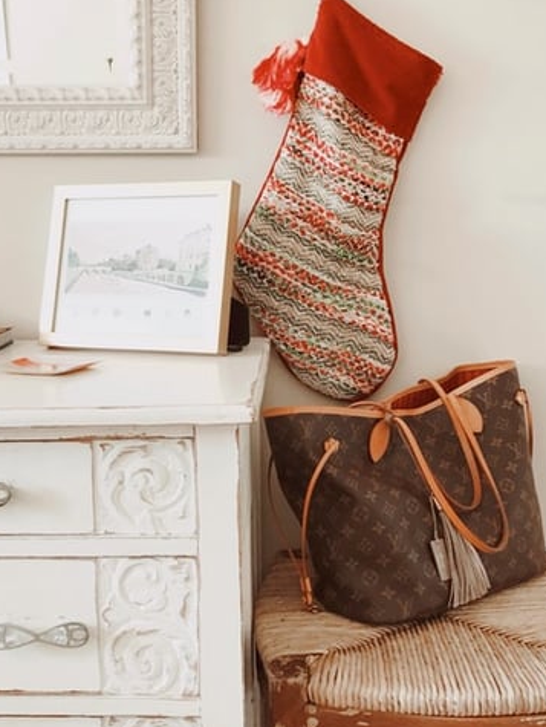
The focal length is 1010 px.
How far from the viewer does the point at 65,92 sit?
164cm

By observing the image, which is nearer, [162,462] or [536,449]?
[162,462]

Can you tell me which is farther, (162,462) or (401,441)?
(401,441)

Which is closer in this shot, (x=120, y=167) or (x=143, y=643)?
(x=143, y=643)

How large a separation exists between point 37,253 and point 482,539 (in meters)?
0.87

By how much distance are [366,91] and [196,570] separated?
0.82m

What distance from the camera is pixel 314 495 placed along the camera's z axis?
1437 mm

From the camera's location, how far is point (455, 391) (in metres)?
1.55

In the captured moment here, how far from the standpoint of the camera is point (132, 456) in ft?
3.97

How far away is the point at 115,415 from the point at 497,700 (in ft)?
1.93

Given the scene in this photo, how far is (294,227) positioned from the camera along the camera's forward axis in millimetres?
1629

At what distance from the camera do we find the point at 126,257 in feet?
5.12

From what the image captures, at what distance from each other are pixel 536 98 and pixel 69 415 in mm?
969

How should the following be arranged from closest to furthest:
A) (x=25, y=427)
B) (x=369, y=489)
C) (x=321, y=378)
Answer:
1. (x=25, y=427)
2. (x=369, y=489)
3. (x=321, y=378)

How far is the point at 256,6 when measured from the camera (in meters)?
1.64

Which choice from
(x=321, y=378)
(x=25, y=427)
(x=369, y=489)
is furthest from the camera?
(x=321, y=378)

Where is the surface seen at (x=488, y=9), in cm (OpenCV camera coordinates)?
(35, -58, 163)

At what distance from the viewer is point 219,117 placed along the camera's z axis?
167 centimetres

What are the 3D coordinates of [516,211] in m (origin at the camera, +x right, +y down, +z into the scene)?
(0.41, -0.25, 1.69)

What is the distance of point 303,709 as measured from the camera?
1.30 m

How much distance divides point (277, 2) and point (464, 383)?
27.5 inches

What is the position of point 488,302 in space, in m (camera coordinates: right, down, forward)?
(0.37, -0.10, 1.71)

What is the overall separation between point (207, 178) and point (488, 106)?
1.59 ft
